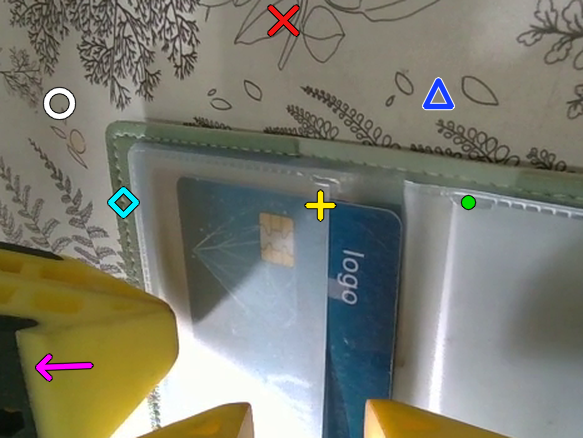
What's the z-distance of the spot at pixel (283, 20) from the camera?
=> 98 millimetres
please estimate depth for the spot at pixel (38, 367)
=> 89 millimetres
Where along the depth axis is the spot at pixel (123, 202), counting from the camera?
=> 146 millimetres
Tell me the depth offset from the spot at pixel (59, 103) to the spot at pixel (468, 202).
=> -66 millimetres
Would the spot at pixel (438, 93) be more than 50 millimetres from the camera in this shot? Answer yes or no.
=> yes
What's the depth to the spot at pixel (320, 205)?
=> 101 millimetres
